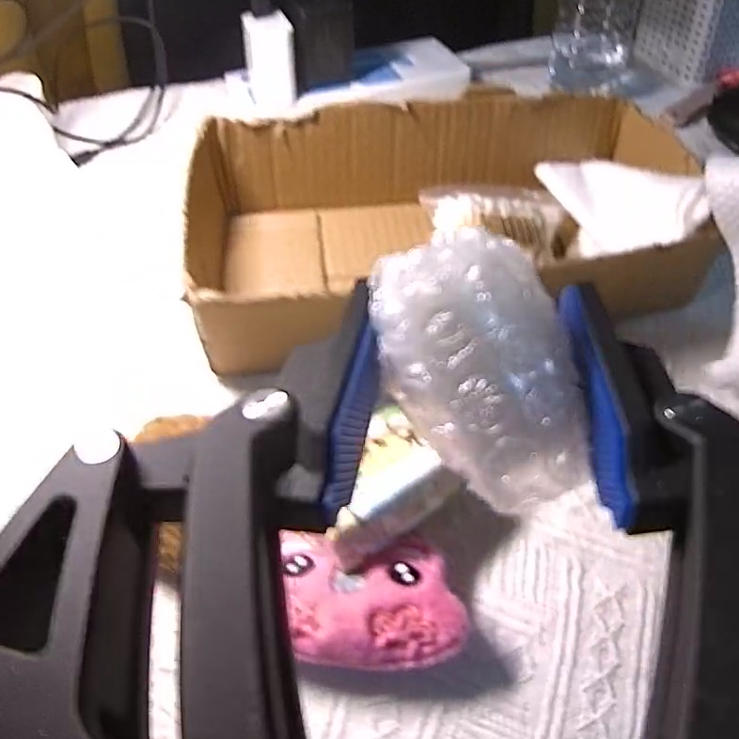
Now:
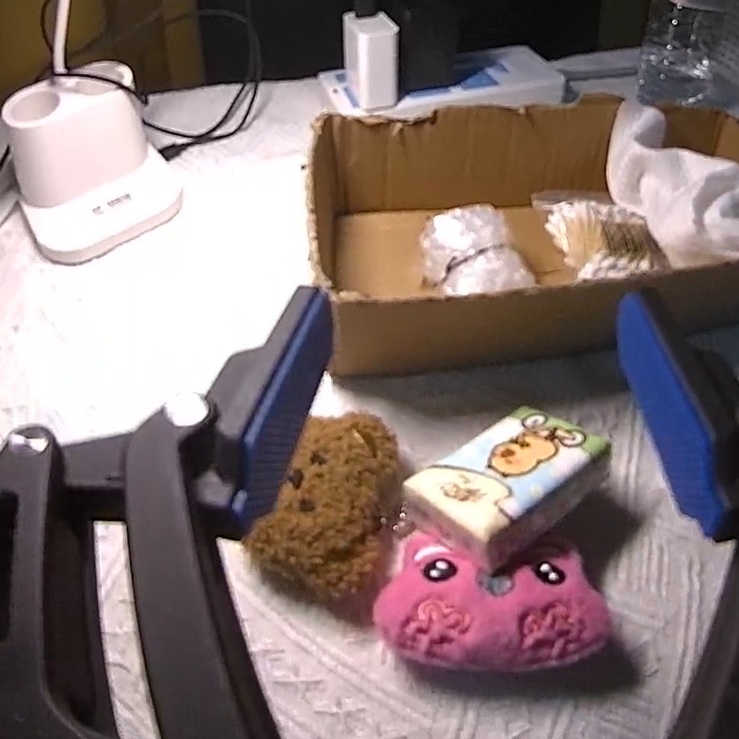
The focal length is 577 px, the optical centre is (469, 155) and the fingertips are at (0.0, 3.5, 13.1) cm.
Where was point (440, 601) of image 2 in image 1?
[295, 596]
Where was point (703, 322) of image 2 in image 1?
[615, 315]
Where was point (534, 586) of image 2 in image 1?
[386, 586]
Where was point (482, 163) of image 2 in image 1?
[368, 160]
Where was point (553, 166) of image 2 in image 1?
[442, 161]
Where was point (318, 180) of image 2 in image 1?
[198, 183]
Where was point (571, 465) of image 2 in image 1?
[424, 466]
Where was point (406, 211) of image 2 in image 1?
[296, 209]
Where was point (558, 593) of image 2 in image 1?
[409, 595]
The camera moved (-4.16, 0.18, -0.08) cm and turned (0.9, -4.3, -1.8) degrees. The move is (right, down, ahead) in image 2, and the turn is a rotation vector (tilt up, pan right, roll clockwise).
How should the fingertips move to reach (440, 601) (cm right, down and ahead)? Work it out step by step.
Match in image 1: (295, 596)
Lens distortion: too large to triangulate
Depth by eye ≈ 14.2 cm
Right of the camera ≈ -0.9 cm
Down from the camera ≈ 14.1 cm
Offset = (right, down, depth) - fingertips = (-0.9, 14.1, 14.2) - (0.0, 3.5, 13.1) = (-0.9, 10.6, 1.1) cm
Between the fingers? no
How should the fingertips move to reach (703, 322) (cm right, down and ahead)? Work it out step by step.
Match in image 1: (615, 315)
Lens distortion: too large to triangulate
Depth by eye ≈ 27.6 cm
Right of the camera ≈ 12.3 cm
Down from the camera ≈ 8.8 cm
Offset = (right, down, depth) - fingertips = (12.3, 8.8, 27.6) - (0.0, 3.5, 13.1) = (12.3, 5.3, 14.5) cm
Between the fingers? no
